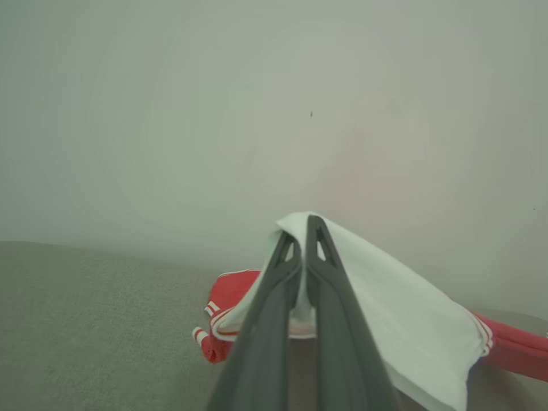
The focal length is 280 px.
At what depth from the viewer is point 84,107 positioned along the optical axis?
477mm

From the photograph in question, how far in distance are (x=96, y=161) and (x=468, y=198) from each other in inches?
29.24

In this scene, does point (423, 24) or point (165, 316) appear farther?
point (423, 24)

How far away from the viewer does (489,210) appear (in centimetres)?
58.4

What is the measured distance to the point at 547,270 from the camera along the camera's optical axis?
0.66m

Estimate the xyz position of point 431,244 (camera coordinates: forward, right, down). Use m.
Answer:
(0.609, 0.366, 0.091)

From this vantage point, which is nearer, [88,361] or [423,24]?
[88,361]

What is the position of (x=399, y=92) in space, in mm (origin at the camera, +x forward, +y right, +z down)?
(487, 228, -205)

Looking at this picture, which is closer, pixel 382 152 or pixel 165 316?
pixel 165 316

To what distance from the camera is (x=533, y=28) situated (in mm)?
450

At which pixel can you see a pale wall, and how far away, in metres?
(299, 113), 0.495 metres

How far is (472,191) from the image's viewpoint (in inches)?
22.24

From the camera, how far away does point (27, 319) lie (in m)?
0.28

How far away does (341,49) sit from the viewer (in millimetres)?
461

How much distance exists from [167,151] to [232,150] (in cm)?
11.2

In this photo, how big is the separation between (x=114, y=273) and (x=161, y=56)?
1.098 feet

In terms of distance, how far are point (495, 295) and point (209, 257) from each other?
2.482 feet

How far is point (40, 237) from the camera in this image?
0.55 m
